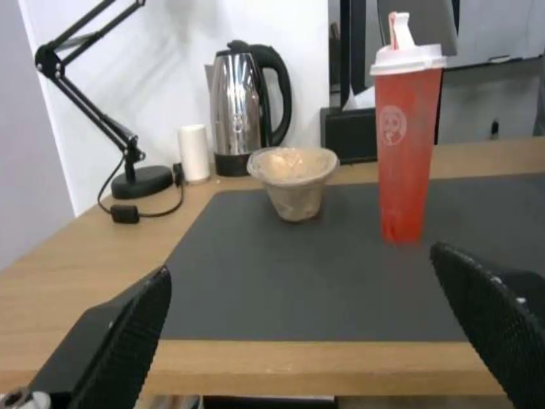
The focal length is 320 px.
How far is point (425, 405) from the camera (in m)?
1.26
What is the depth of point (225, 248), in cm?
47.7
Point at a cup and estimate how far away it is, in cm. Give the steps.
Location: (407, 70)
Endpoints: (377, 124), (434, 132)
Size in the image = √((434 - 377)² + (132 - 124)²) = 58 px
True size ≈ 6.8 cm
Depth = focal length · true size / size in the image = 320 · 6.8 / 58 = 37.5 cm
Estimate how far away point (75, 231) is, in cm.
60.4
